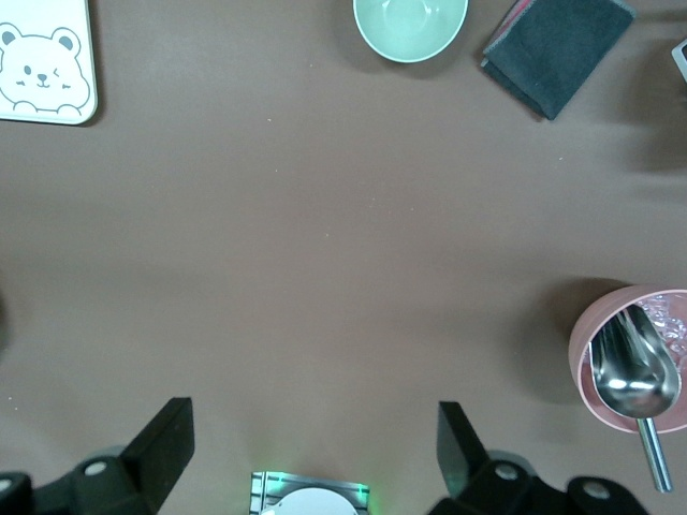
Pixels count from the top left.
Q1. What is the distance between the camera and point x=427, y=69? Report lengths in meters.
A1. 0.495 m, roughly.

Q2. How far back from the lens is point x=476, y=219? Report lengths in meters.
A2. Around 0.545 m.

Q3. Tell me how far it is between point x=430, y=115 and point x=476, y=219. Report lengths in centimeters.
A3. Approximately 14.6 cm.

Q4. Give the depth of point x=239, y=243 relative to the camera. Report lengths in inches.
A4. The depth is 22.4 in.

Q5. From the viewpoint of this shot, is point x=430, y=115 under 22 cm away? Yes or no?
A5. no

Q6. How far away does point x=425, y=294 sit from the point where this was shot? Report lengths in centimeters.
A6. About 57.8 cm from the camera.

